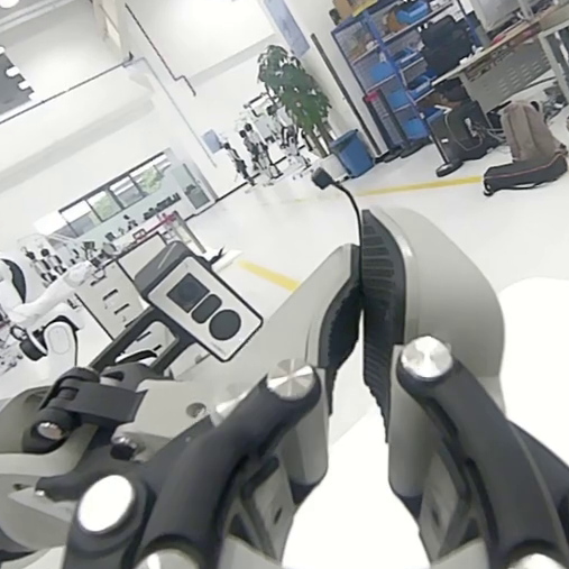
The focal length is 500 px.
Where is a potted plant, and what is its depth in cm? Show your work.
Location: (286, 79)
Endpoints: (264, 51), (331, 138)
Span in pixels = sqrt((331 - 264)^2 + (138 - 51)^2) = 110 px
Physical span: about 125.9 cm
Depth = focal length * physical span / span in pixels = 500 * 125.9 / 110 = 572.3 cm
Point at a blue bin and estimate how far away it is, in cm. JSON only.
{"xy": [351, 153], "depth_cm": 564.3}
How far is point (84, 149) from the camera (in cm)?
701.0
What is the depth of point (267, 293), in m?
3.894
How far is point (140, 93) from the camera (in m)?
7.377
